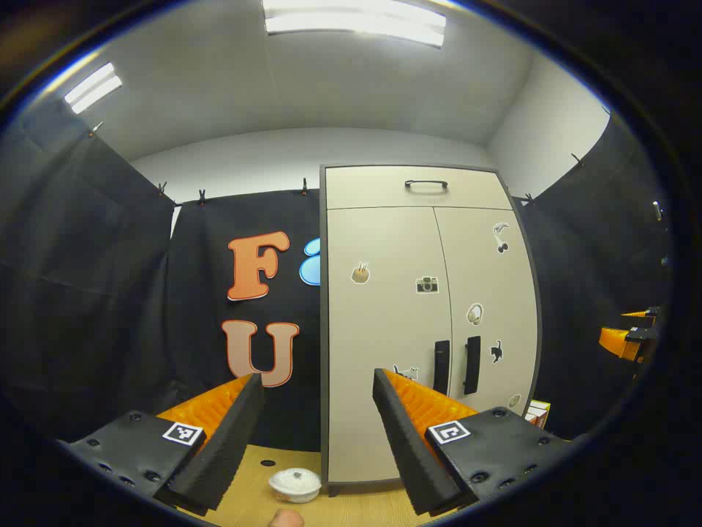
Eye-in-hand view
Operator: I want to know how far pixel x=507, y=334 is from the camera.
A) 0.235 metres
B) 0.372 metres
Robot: B) 0.372 metres
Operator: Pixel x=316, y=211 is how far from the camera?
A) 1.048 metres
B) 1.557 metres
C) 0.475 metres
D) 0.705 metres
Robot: A) 1.048 metres
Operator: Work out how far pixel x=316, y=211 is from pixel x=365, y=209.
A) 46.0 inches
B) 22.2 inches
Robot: B) 22.2 inches
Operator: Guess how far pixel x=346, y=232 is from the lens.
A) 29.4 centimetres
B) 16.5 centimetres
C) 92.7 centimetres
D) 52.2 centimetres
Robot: D) 52.2 centimetres
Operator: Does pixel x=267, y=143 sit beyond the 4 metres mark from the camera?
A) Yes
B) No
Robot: B) No
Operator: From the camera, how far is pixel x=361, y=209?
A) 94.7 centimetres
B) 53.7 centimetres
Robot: B) 53.7 centimetres
